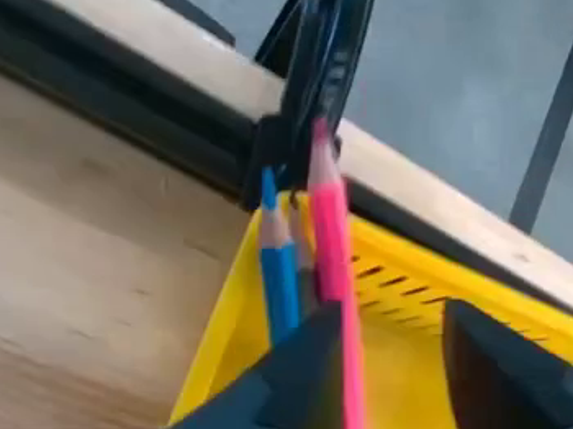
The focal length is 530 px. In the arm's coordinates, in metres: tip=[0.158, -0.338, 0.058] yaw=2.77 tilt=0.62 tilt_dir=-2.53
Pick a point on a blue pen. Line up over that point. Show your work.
Blue pen: at (279, 269)
Where the gripper would land: (304, 314)
Gap right in the image: about -0.021 m
Gap up in the image: about 0.011 m
Image right, in the arm's axes = (cos(yaw), sin(yaw)) = (cos(2.77), sin(2.77)) = (-0.932, 0.363)
Image up, in the arm's axes = (-sin(yaw), cos(yaw)) = (-0.363, -0.932)
Move = gap right * image right + gap up * image up = -0.021 * (-0.932, 0.363) + 0.011 * (-0.363, -0.932) = (0.016, -0.018) m
Goal = tip + move = (0.158, -0.338) + (0.016, -0.018) = (0.174, -0.356) m
Length of the move = sqrt(0.016^2 + (-0.018)^2) = 0.024 m
Lined up before moving (within 0.02 m)? 0.024 >= 0.02, so no
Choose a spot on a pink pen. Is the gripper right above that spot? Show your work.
Pink pen: at (336, 285)
Where the gripper would land: (304, 314)
Gap right in the image: about -0.009 m, ignoring height (the point only appears right of the landing spot because of the viewpoint)
Gap up in the image: about 0.007 m
Image right, in the arm's axes = (cos(yaw), sin(yaw)) = (cos(2.77), sin(2.77)) = (-0.932, 0.363)
Image up, in the arm's axes = (-sin(yaw), cos(yaw)) = (-0.363, -0.932)
Move = gap right * image right + gap up * image up = -0.009 * (-0.932, 0.363) + 0.007 * (-0.363, -0.932) = (0.006, -0.010) m
Goal = tip + move = (0.158, -0.338) + (0.006, -0.010) = (0.164, -0.348) m
Length of the move = sqrt(0.006^2 + (-0.010)^2) = 0.012 m
Lined up (within 0.02 m)? 0.012 < 0.02, so yes
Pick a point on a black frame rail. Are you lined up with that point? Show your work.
Black frame rail: at (48, 90)
Where the gripper would land: (304, 314)
Gap right in the image: about -0.078 m
Gap up in the image: about 0.063 m
Image right, in the arm's axes = (cos(yaw), sin(yaw)) = (cos(2.77), sin(2.77)) = (-0.932, 0.363)
Image up, in the arm's axes = (-sin(yaw), cos(yaw)) = (-0.363, -0.932)
Move = gap right * image right + gap up * image up = -0.078 * (-0.932, 0.363) + 0.063 * (-0.363, -0.932) = (0.050, -0.087) m
Goal = tip + move = (0.158, -0.338) + (0.050, -0.087) = (0.208, -0.425) m
Length of the move = sqrt(0.050^2 + (-0.087)^2) = 0.100 m
Lined up (within 0.02 m)? 0.100 >= 0.02, so no
